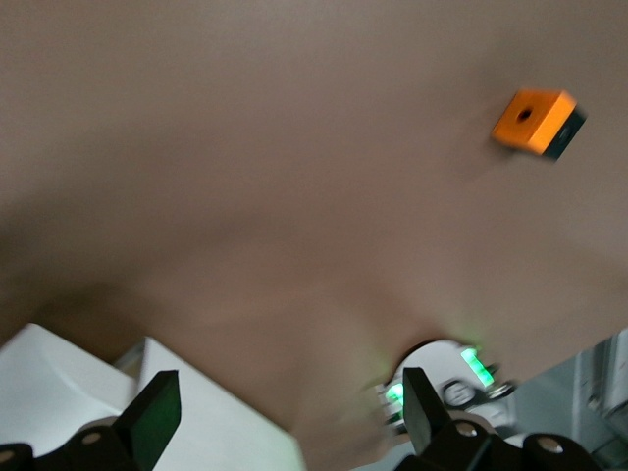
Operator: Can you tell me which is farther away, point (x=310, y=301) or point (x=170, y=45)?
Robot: point (x=310, y=301)
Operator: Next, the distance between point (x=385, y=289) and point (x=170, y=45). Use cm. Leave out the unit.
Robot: 46.1
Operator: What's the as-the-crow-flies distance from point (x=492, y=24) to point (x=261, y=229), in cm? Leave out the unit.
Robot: 41.5
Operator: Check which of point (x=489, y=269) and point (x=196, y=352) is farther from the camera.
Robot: point (x=489, y=269)
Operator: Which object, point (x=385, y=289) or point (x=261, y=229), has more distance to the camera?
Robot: point (x=385, y=289)
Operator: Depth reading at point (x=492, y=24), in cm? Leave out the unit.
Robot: 50.3
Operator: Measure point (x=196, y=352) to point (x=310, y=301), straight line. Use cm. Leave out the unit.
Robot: 18.9
